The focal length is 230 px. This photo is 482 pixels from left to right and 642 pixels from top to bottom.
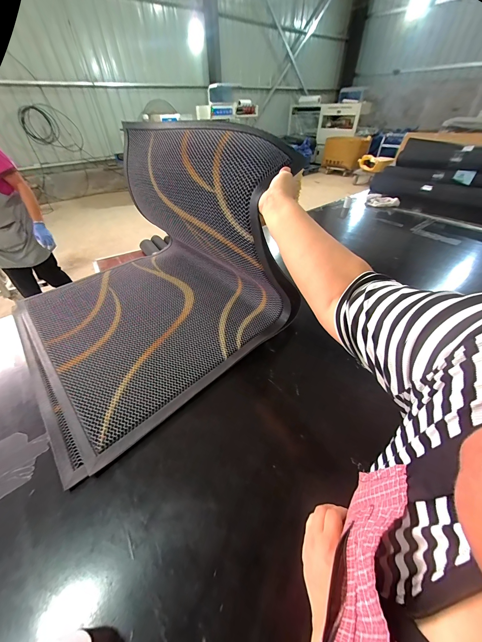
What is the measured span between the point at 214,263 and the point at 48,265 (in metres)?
1.716

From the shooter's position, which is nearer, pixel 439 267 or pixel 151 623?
pixel 151 623

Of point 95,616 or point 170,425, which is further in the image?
point 170,425

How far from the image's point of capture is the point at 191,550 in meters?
0.373

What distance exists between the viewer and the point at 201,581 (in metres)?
0.350

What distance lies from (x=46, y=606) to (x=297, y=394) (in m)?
0.528

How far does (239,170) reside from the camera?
19.97 inches

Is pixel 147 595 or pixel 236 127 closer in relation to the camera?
pixel 147 595

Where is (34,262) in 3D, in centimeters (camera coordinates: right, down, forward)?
(-159.1, -45.4, 180.3)

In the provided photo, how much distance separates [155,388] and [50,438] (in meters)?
0.224

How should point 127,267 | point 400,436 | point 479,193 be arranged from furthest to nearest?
point 479,193 → point 127,267 → point 400,436

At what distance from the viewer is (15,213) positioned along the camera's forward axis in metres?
1.610

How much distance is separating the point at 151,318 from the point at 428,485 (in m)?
0.746

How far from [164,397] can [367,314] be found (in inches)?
18.43

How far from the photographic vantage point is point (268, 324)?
2.404 feet

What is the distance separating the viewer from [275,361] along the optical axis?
65.2 centimetres

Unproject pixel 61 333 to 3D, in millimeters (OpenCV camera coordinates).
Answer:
(-548, 39, 715)

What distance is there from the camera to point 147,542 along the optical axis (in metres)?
0.384

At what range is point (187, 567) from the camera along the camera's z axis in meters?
0.360

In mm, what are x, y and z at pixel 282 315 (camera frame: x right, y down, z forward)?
(130, -18, 733)

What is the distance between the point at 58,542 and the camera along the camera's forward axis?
15.04 inches

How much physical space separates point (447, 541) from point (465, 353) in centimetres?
14.7

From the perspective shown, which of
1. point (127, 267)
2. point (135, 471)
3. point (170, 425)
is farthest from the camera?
point (127, 267)
